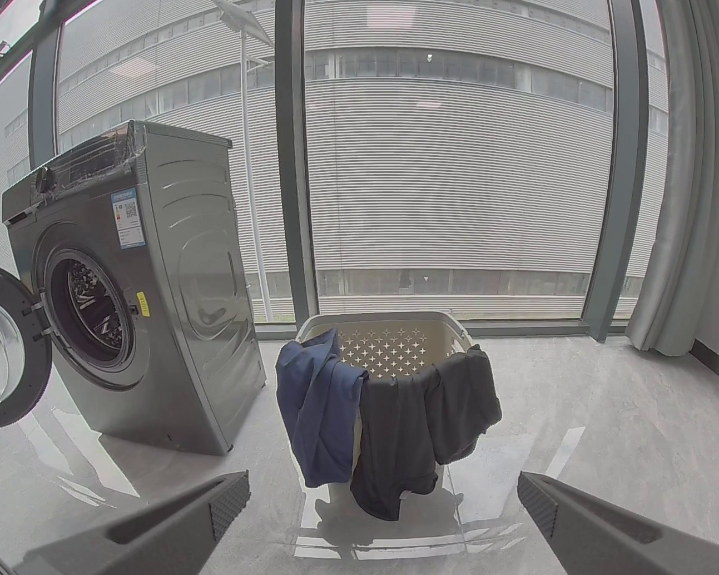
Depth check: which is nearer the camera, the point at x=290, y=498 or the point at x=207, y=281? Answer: the point at x=290, y=498
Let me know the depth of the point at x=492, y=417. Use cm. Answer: 50 centimeters
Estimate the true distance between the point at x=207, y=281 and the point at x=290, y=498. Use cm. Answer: 58 centimeters
